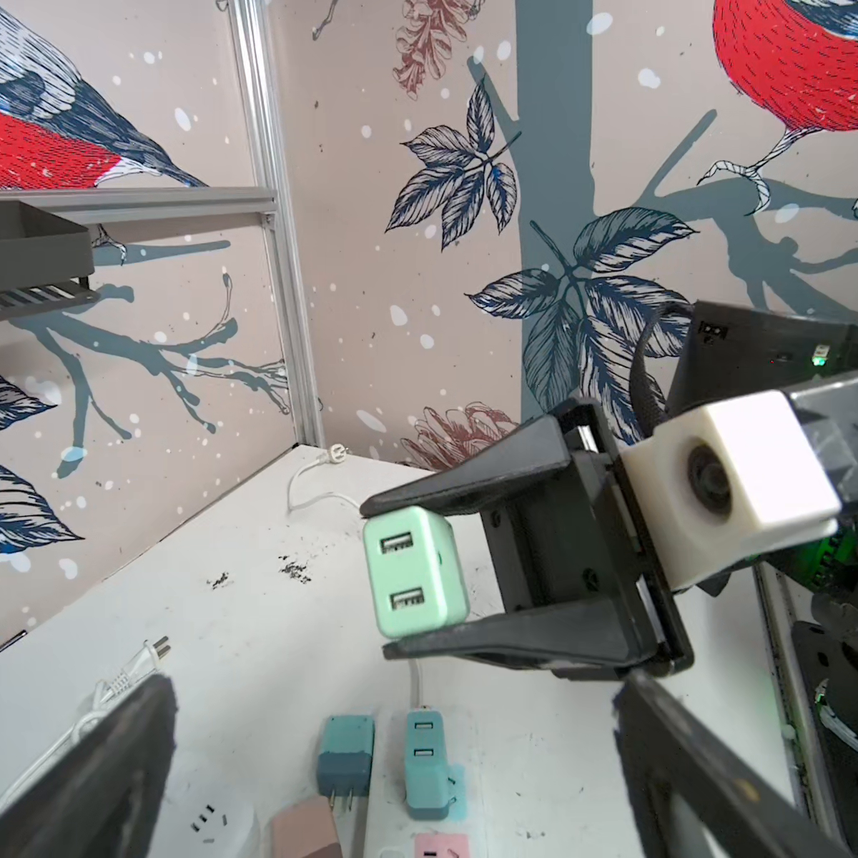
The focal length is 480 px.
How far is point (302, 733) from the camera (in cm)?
41.2
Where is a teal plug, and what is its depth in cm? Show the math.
Position in the image: (407, 538)
Edge pixels: (370, 579), (458, 560)
Span in pixels = √((458 - 370)² + (579 - 560)²) = 90 px
Real span ≈ 3.3 cm
Distance from the camera = focal length × real span / span in pixels = 480 × 3.3 / 90 = 17.6 cm
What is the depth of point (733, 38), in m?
0.48
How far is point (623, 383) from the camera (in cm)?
65.2
